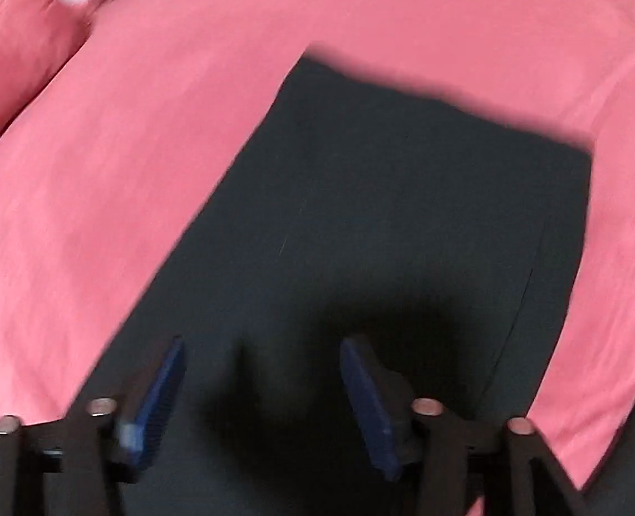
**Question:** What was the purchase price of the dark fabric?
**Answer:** The photo cannot show this.

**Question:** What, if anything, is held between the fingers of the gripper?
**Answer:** Nothing.

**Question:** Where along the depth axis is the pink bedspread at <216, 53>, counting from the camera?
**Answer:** ~30.7 centimetres

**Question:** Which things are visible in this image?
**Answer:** Dark fabric, pink fabric, and gripper fingers.

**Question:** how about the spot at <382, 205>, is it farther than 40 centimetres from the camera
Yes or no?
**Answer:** no

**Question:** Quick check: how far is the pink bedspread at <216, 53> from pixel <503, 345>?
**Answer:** ~35.9 centimetres

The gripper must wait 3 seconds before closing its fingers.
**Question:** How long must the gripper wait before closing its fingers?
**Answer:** The gripper must wait 3 seconds before closing its fingers.

